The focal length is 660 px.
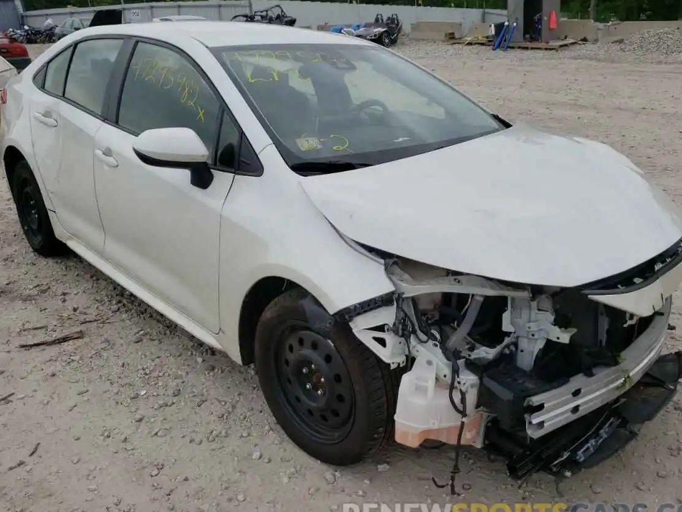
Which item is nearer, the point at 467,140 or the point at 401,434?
the point at 401,434

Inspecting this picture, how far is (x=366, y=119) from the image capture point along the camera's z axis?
3.25m

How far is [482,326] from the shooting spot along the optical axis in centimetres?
250

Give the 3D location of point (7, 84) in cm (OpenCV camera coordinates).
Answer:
(-255, -131, 513)

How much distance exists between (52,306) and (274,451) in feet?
7.12

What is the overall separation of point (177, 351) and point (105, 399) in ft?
1.71

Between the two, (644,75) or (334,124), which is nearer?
(334,124)

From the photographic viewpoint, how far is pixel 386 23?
2914 cm

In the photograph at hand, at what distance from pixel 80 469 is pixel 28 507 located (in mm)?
251

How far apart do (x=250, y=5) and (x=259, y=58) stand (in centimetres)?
3540

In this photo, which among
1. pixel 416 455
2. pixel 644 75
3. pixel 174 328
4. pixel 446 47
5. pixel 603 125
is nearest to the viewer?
pixel 416 455

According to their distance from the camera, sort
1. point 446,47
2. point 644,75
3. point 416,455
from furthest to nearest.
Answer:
point 446,47 → point 644,75 → point 416,455

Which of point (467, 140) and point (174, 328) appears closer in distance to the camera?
point (467, 140)

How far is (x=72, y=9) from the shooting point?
52387 millimetres

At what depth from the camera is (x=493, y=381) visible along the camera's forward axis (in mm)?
2301

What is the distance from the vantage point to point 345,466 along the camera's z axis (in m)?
2.85

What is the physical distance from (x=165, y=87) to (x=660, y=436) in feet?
9.58

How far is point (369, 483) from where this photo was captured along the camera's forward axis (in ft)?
9.12

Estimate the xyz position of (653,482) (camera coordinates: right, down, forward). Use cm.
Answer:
(129, 94, 272)

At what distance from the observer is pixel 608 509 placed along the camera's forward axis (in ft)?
8.55

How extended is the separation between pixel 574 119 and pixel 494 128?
7.03m

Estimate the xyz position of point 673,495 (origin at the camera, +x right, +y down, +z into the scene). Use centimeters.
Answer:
(134, 96, 265)

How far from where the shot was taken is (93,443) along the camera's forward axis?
3048mm
